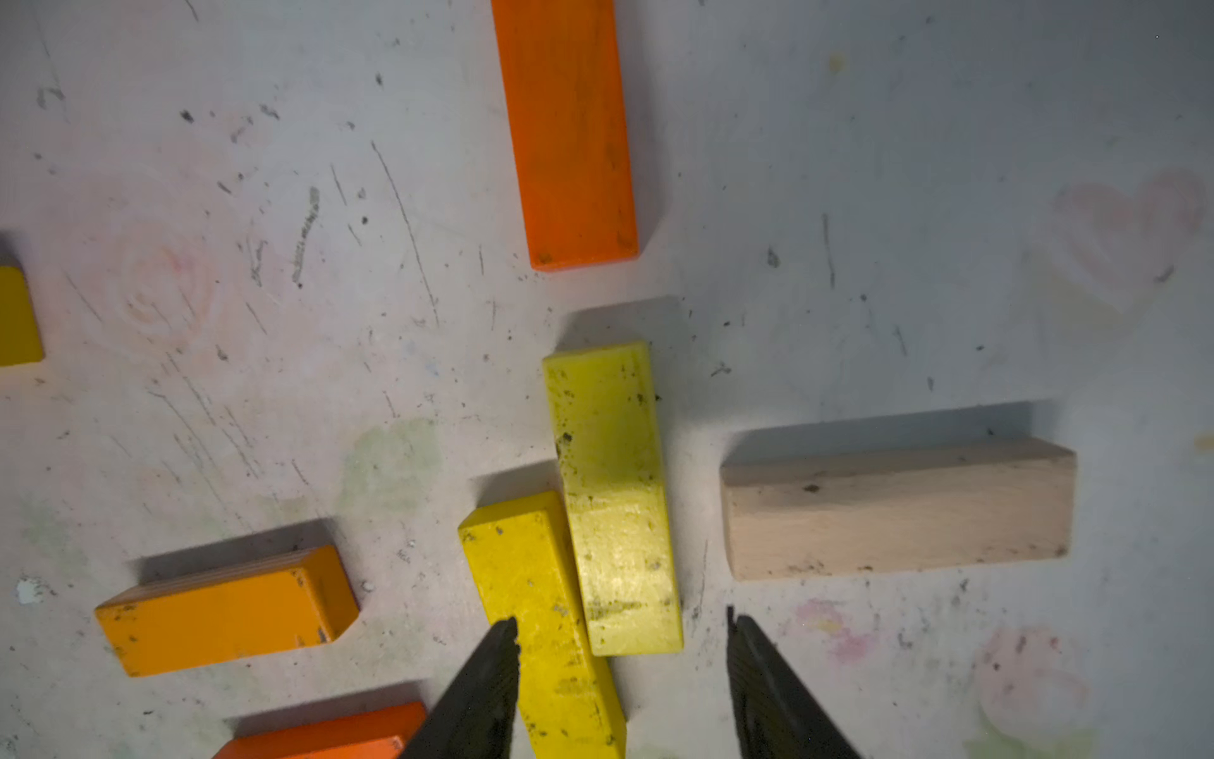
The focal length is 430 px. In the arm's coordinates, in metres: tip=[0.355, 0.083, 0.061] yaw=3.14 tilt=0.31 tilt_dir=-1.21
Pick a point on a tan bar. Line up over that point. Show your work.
Tan bar: pixel (896, 510)
Spot straight below the gripper: (626, 569)
Offset right in the picture ≈ 0.073 m
Offset up in the picture ≈ 0.017 m
Picture right, in the arm's axes = (cos(yaw), sin(yaw)) = (cos(3.14), sin(3.14)) = (-1.000, 0.002)
Picture up, in the arm's axes = (-sin(yaw), cos(yaw)) = (-0.002, -1.000)
Move = offset right × picture right + offset up × picture up = 0.073 × (-1.000, 0.002) + 0.017 × (-0.002, -1.000) = (-0.073, -0.017) m
Target = tip + move = (0.355, 0.083) + (-0.073, -0.017) = (0.282, 0.066) m
Length of the move = √((-0.073)² + (-0.017)²) = 0.075 m
Already lined up (within 0.02 m)? 0.075 ≥ 0.02, so no
